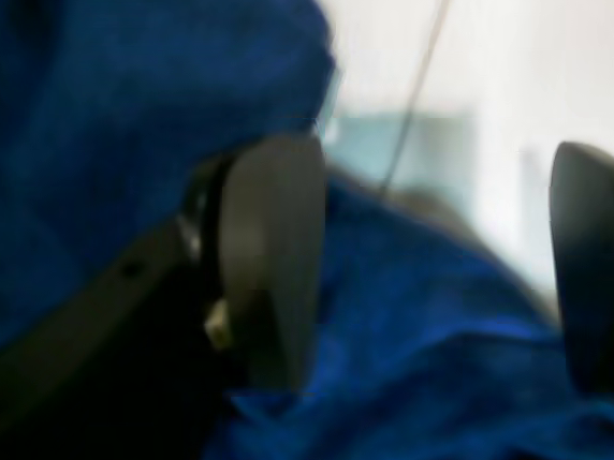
Question: How much distance separates the camera from the point at (316, 79)? Use centimeters. Answer in a sentence.
Answer: I'd say 13.7 cm.

Question: Depth ordering question: the point at (229, 251) in front of the point at (520, 138) relative to the camera?
Answer: yes

Question: So how far away from us is the point at (1, 377) in this picture? Use centimeters. Answer in a sentence.
Answer: Its depth is about 6.7 cm.

Question: The point at (304, 44) closer than 30 cm to the lens?
Answer: yes

